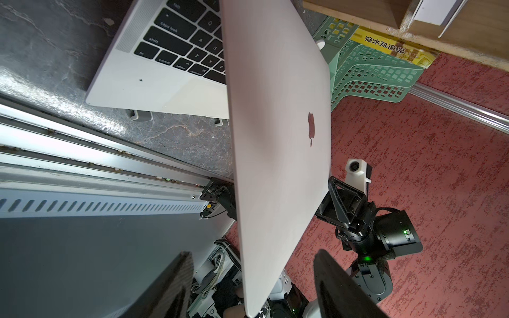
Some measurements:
> The distance from the gripper fingertips to the laptop lid at (278, 84) is what (metres)? Round it. Reply in plain English.
Distance from the fingertips to the laptop lid at (278, 84): 0.11 meters.
